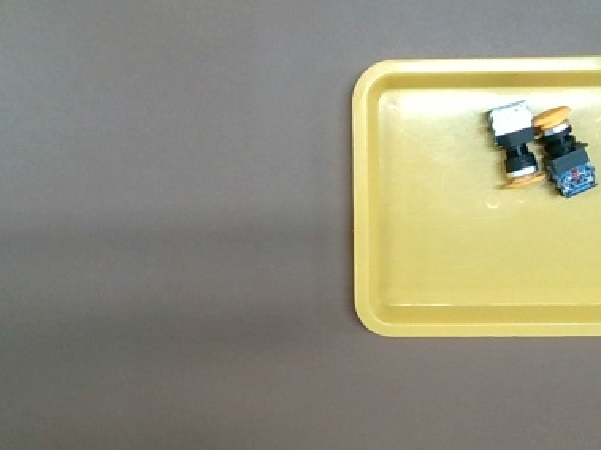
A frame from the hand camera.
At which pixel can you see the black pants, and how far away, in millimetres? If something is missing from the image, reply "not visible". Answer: not visible
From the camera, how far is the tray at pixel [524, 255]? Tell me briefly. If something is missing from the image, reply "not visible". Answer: Estimated at 600 mm.
